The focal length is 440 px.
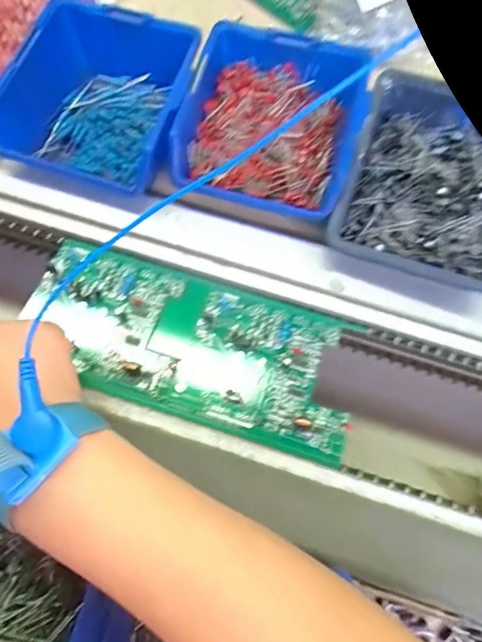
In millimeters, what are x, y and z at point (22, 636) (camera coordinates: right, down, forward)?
(-117, 168, 236)

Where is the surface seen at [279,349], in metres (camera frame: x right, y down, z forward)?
(0.025, 0.019, 0.294)

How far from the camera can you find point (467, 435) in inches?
15.44

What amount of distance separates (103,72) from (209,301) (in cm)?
20.7

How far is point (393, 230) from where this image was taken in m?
0.302

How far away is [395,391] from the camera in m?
0.401

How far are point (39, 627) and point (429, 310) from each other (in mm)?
301

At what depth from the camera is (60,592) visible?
9.66 inches

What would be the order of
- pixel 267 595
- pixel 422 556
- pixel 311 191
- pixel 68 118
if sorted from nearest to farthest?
pixel 267 595 → pixel 422 556 → pixel 311 191 → pixel 68 118

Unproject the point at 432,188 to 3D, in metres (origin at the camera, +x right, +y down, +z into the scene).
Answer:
(0.136, -0.094, 0.314)

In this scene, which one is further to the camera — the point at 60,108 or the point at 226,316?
the point at 60,108

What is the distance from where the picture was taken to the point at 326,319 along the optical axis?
30.5 centimetres

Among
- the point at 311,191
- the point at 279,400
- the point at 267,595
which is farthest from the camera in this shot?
the point at 311,191

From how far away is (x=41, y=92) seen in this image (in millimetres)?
327

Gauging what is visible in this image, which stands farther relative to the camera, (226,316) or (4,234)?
(4,234)

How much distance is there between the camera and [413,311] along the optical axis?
30.3 cm

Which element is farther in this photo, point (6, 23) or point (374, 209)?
point (6, 23)

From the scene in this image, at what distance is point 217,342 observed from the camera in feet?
0.963

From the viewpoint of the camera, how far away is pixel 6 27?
381 mm

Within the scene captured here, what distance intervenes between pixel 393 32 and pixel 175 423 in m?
0.371

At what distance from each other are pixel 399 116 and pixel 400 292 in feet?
0.433

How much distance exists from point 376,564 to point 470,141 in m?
0.290
